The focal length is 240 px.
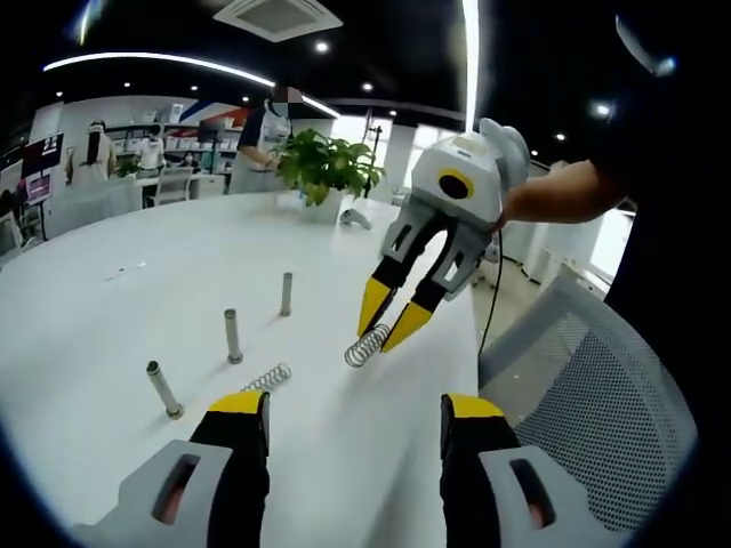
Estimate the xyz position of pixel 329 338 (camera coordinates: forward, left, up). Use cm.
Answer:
(27.9, 3.8, -6.5)

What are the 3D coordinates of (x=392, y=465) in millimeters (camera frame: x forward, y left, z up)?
(146, -24, -139)

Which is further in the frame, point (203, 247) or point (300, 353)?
point (203, 247)

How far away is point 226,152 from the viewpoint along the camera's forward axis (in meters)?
3.902

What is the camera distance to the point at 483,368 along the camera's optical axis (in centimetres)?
29.9

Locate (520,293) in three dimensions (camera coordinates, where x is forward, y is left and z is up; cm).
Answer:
(309.4, -240.9, -15.7)

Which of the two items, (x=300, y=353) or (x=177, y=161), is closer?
(x=300, y=353)

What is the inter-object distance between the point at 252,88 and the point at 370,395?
594.0cm

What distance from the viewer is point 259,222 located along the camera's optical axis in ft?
2.299

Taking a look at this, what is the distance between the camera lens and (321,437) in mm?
161

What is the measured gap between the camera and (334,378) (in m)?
0.223

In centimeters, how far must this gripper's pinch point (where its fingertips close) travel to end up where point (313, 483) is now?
8.8

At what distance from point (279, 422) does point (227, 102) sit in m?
6.071

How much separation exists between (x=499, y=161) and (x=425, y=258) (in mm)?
536

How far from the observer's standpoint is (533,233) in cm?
406.6

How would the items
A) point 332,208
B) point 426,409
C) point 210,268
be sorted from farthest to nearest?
point 332,208
point 210,268
point 426,409

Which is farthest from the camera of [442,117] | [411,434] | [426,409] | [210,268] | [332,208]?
[442,117]

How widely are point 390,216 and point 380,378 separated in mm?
1131

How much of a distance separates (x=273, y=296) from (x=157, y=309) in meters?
0.176

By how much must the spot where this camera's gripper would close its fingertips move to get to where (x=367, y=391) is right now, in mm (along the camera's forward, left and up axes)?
(100, -2, -44)

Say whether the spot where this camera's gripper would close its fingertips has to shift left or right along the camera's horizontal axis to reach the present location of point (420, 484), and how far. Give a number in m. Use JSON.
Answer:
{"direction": "right", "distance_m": 0.041}

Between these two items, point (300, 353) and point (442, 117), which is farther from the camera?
point (442, 117)

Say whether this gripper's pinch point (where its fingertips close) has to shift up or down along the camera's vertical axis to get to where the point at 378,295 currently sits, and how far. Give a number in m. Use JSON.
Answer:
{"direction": "up", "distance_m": 0.049}

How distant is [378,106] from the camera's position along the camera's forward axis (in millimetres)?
4035

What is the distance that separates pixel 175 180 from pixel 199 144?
96.45 inches

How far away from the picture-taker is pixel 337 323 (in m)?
0.309

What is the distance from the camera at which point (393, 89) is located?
11.150 feet
